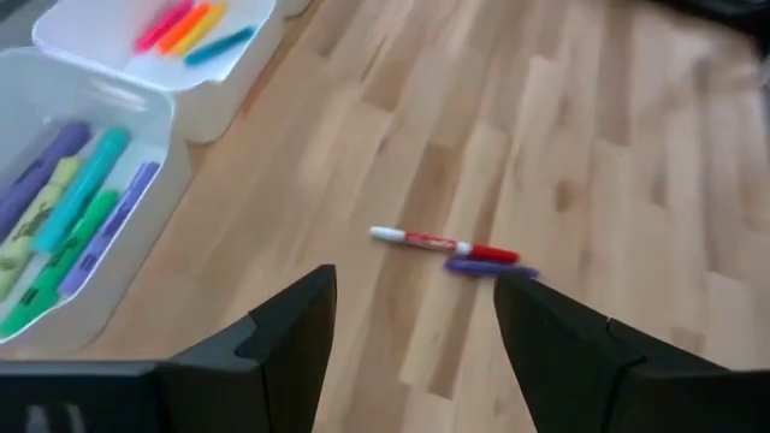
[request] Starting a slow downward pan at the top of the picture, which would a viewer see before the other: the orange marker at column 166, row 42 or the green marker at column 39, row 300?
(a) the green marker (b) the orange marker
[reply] b
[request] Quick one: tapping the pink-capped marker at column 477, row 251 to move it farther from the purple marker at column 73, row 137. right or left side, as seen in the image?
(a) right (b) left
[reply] b
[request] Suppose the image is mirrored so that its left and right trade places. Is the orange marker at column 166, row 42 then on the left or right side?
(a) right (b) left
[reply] a
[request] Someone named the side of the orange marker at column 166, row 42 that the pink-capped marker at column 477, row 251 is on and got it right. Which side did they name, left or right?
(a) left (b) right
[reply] b
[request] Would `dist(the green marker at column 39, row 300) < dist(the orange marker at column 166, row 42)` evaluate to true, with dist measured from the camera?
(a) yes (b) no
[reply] a
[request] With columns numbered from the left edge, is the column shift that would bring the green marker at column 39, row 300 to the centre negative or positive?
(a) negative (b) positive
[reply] b
